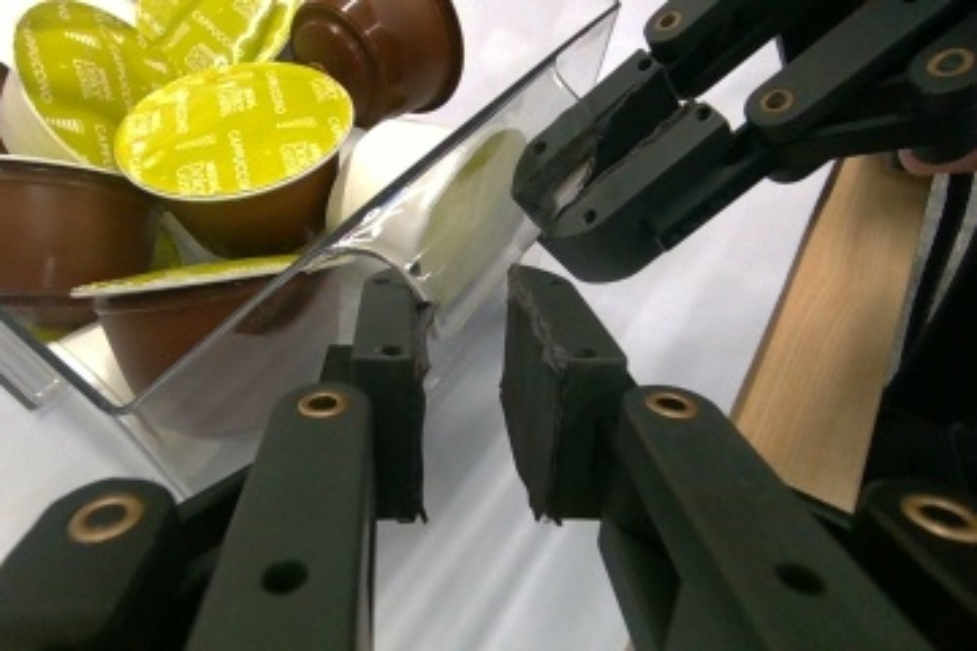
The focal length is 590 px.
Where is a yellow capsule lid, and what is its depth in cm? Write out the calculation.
Position in the image: (245, 123)
Opposite edges: (114, 150), (352, 111)
Size in the image = sqrt((352 - 114)**2 + (150 - 111)**2) = 241 px
Actual size ~ 5.0 cm
Depth = focal length * actual size / size in the image = 590 * 5.0 / 241 = 12.2 cm
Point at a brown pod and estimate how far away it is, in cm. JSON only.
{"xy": [384, 44], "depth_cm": 16.0}
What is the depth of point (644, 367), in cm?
19.7
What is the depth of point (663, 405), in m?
0.071
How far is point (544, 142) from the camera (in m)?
0.122
